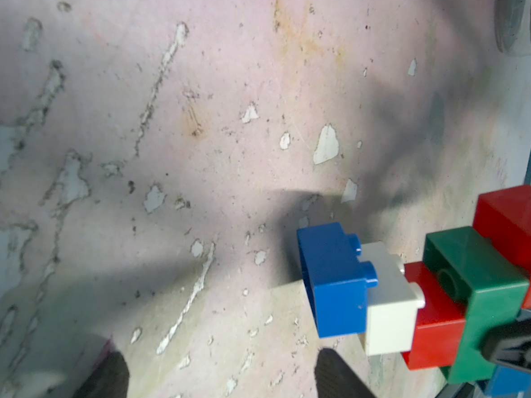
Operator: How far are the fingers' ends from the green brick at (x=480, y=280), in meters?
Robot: 0.107 m
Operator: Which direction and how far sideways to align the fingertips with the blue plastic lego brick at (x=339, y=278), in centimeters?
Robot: 4.3 cm to the right
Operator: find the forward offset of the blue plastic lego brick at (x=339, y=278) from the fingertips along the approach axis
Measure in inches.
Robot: 0.9 in
